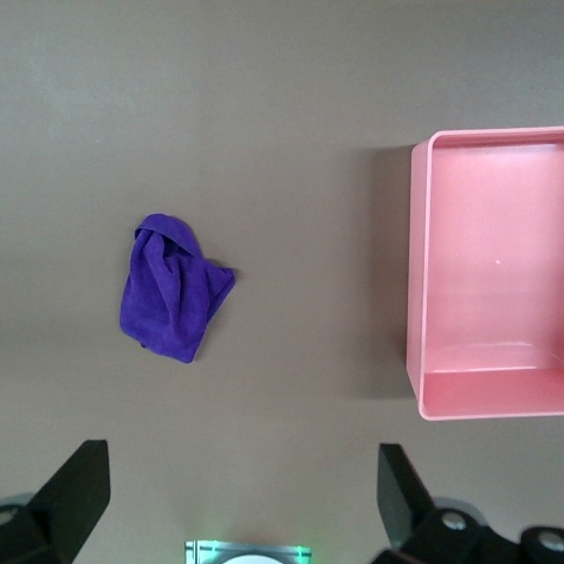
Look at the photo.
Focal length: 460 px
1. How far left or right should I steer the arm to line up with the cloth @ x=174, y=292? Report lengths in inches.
left by 4.3 in
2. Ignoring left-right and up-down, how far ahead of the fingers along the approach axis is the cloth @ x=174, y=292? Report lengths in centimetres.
about 38.8 cm
